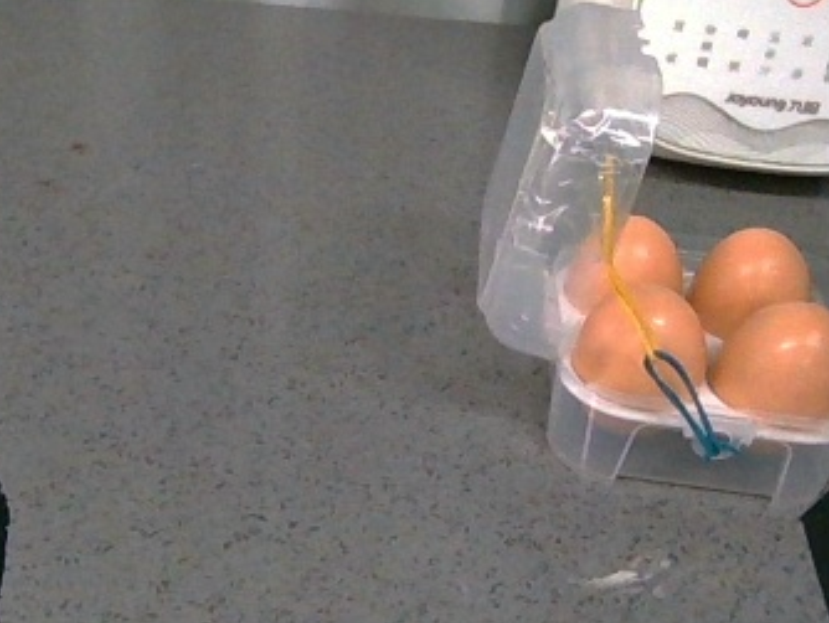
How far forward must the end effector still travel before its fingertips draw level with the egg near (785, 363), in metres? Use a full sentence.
In the pointing direction, the distance still to close between the jaws and the egg near (785, 363) is 0.176 m.
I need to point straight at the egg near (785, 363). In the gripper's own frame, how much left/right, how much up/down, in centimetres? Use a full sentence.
The in-plane displacement from the gripper axis to the egg near (785, 363) amounts to 13.6 cm right and 10.3 cm down.
